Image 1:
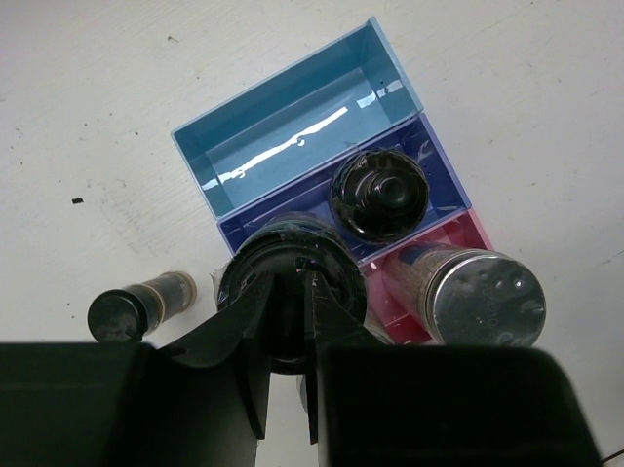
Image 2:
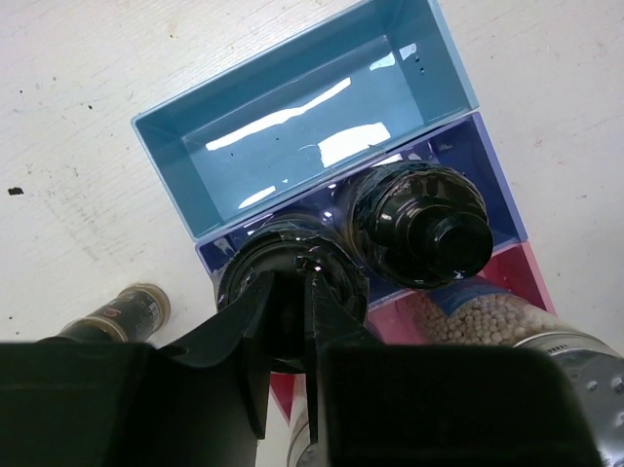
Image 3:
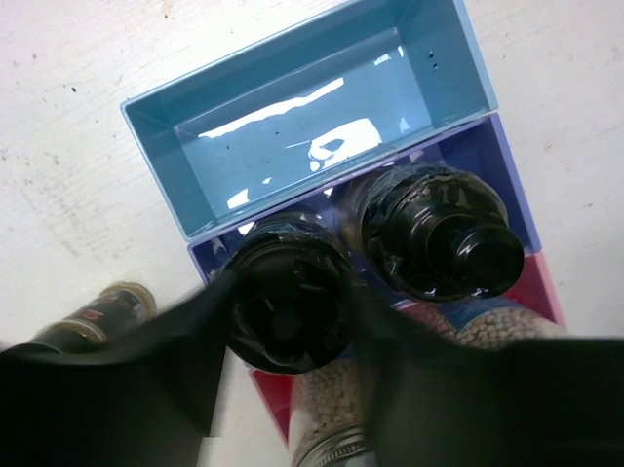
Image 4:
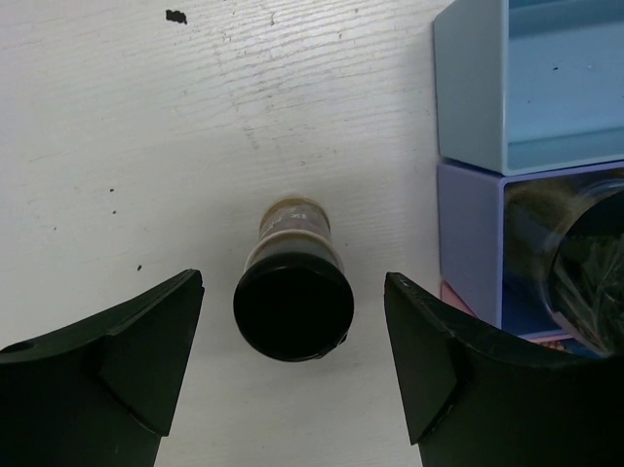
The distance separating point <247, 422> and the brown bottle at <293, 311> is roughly 18.2 centimeters.
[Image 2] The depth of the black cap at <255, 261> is 15.1 centimeters.
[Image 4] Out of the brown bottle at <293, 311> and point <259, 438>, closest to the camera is the brown bottle at <293, 311>.
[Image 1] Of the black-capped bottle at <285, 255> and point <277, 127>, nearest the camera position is the black-capped bottle at <285, 255>.
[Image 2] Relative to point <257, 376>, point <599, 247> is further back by 18.6 centimeters.
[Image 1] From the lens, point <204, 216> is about 35.3 centimeters away.
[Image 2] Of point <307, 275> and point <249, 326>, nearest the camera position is point <249, 326>.
